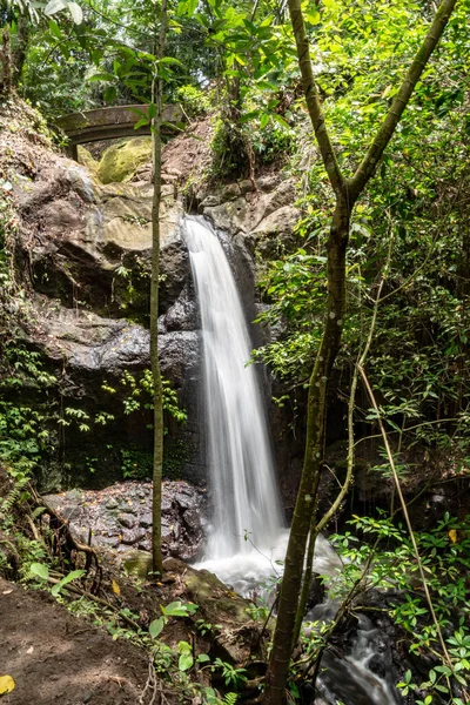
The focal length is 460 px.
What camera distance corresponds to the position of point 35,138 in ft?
29.4

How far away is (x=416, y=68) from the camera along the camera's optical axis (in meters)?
1.82

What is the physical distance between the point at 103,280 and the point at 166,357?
176cm

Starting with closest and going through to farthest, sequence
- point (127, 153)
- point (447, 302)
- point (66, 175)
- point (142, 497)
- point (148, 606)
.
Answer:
point (148, 606)
point (447, 302)
point (142, 497)
point (66, 175)
point (127, 153)

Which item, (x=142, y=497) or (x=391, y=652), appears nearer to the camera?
(x=391, y=652)

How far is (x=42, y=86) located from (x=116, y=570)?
38.7 ft

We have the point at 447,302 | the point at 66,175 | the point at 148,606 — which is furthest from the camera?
the point at 66,175

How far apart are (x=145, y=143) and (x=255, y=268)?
845cm

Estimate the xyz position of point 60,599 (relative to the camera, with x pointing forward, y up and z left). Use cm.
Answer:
(278, -149, 105)

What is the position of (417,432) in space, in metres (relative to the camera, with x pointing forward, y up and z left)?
(3.87, -0.67, -1.53)

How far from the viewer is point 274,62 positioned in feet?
6.83

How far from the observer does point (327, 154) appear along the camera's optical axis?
192 centimetres

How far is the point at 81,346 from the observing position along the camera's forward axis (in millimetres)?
7422

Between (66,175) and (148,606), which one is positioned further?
(66,175)

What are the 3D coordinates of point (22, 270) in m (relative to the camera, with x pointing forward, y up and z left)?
(7.34, 1.30, 3.37)

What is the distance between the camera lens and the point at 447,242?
173 inches

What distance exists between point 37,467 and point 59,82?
388 inches

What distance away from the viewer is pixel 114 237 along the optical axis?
826 cm

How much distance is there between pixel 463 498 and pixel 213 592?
374 centimetres

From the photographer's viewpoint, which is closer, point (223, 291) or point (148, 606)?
point (148, 606)

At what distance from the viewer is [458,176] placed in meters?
4.05

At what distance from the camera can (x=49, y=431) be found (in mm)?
6898

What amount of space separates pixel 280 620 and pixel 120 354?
582cm
